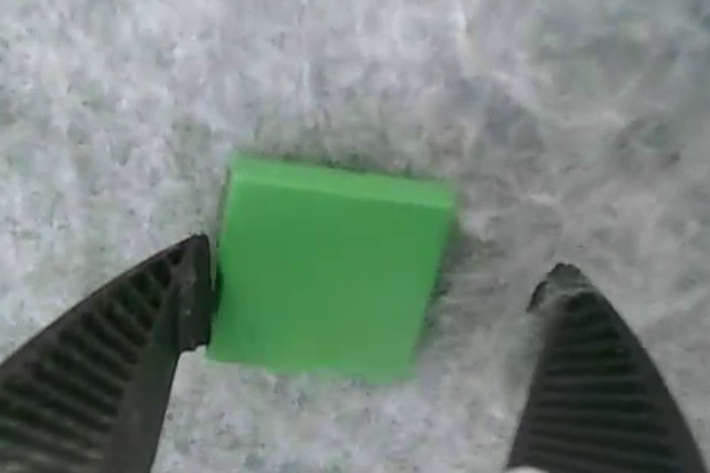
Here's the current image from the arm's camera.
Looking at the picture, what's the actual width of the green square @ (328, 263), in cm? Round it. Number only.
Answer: 4
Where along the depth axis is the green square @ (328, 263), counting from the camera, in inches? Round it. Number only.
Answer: 4
